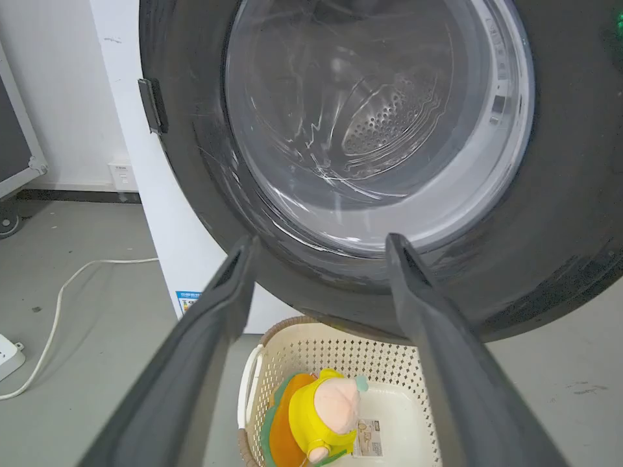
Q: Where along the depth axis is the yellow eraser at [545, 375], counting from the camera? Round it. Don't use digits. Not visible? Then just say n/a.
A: n/a
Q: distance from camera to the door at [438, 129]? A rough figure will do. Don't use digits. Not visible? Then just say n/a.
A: four hundred twenty-three millimetres
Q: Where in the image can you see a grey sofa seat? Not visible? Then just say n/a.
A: n/a
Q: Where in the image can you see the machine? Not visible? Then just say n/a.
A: [178, 225]
